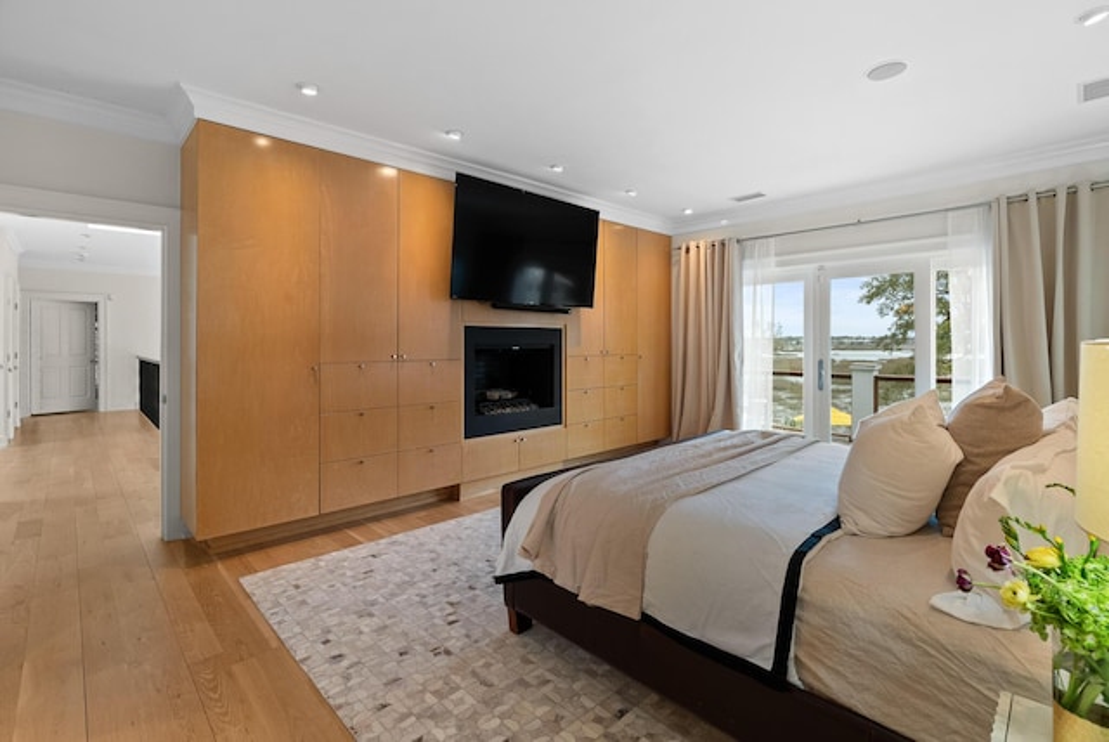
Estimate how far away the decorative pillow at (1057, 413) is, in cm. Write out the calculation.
Edges: (1043, 421), (1077, 407)
Physical size ≈ 15.2 cm
Apparent size = √((1077 − 1043)² + (421 − 407)²) = 37 px
Focal length ≈ 520 px
Depth = focal length × physical size ÷ apparent size = 520 × 15.2 ÷ 37 = 213.6 cm
